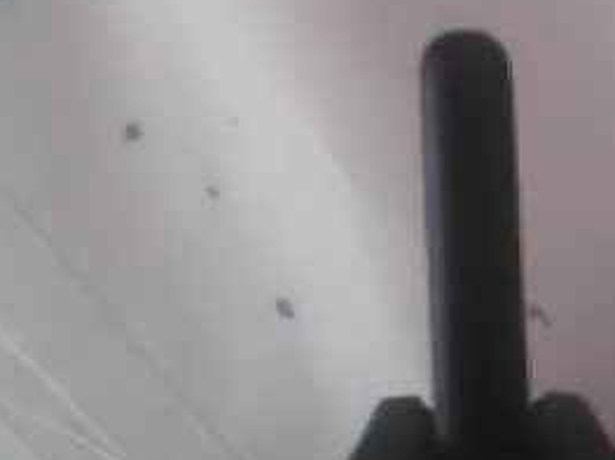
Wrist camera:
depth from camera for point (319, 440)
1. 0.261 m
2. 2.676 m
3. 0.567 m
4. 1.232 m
3. 0.567 m
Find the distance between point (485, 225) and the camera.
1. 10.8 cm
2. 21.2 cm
1. 10.8 cm
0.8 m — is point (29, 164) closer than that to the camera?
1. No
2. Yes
2. Yes
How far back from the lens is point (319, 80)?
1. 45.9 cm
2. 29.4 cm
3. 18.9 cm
1. 45.9 cm
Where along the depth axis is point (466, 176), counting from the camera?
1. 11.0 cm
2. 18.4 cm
1. 11.0 cm
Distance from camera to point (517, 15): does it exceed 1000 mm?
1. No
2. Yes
1. No
